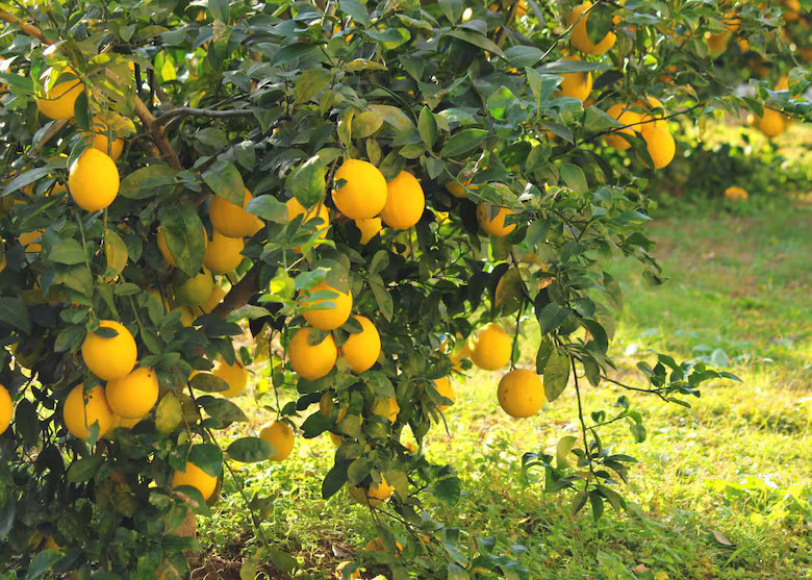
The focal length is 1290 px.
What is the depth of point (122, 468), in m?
1.804
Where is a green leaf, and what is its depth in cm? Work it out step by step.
Position in the image: (184, 235)
Endpoints: (175, 204), (196, 274)
Span in the image = sqrt((196 - 175)^2 + (274 - 204)^2) = 73 px
Physical span ≈ 9.6 cm
Depth = focal length * physical span / span in the image = 1290 * 9.6 / 73 = 169.6 cm
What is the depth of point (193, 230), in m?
1.705
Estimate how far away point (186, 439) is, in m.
1.747
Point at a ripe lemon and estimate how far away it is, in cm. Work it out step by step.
Position in the image: (93, 180)
Endpoints: (93, 148), (93, 210)
Span in the image = 210 - 148 = 62 px
Physical span ≈ 7.7 cm
Depth = focal length * physical span / span in the image = 1290 * 7.7 / 62 = 160.2 cm
